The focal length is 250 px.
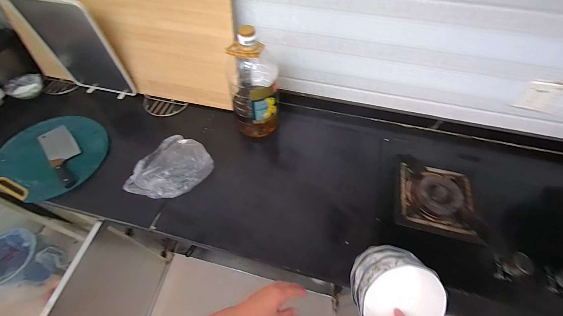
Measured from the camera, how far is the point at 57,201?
78.6 centimetres

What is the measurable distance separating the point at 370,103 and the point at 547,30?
45.4cm

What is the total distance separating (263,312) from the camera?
435mm

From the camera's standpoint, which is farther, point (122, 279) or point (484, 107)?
point (122, 279)

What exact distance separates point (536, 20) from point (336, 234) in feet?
2.390

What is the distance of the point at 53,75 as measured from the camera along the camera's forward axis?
109.0cm

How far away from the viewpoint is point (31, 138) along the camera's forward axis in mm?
898

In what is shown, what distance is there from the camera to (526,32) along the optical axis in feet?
2.080

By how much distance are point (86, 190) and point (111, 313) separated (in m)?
0.489

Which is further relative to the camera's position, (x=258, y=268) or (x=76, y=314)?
(x=258, y=268)

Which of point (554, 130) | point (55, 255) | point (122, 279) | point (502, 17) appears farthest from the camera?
point (55, 255)

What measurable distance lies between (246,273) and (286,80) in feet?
3.082

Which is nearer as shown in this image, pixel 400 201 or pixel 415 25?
pixel 415 25

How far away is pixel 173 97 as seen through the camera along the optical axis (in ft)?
3.331

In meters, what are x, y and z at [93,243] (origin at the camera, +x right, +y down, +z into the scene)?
(-0.574, 0.263, 0.770)

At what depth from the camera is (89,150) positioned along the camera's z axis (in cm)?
84.0

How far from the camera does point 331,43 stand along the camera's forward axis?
753 mm

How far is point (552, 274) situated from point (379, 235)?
42.1 cm

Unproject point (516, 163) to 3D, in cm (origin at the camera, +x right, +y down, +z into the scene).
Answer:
(74.7, 1.8, 80.0)

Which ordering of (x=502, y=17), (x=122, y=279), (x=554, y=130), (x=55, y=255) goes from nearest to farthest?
1. (x=502, y=17)
2. (x=554, y=130)
3. (x=122, y=279)
4. (x=55, y=255)

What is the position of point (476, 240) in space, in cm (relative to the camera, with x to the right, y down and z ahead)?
(52.1, 22.2, 67.4)

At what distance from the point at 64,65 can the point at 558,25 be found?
169.9 cm

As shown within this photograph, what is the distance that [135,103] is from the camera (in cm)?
98.5
